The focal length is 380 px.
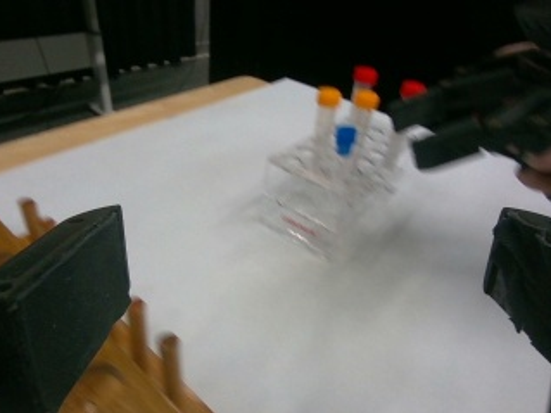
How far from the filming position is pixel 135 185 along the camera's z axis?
393mm

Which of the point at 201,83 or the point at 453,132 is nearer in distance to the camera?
the point at 453,132

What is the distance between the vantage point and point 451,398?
0.803 ft

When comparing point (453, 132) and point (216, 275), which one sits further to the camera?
point (216, 275)

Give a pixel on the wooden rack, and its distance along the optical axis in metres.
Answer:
[139, 381], 0.147 metres

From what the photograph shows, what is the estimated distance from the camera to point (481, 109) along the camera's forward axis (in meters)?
0.279

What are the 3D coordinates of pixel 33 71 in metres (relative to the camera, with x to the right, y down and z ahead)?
(-1.020, -0.568, 1.560)

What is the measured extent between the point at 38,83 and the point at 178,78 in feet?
2.542

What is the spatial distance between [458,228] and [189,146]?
328 mm

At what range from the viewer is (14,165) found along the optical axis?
43.3cm

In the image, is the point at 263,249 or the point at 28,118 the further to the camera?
the point at 28,118

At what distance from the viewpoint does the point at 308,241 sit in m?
0.341

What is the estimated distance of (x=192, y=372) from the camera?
0.240 m

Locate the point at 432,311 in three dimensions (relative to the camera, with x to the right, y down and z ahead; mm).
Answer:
(126, 85, 302)

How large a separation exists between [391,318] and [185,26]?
262.4 centimetres

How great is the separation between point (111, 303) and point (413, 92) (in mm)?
343

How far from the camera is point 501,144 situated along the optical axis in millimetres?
223

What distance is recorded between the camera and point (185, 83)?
2.302 m
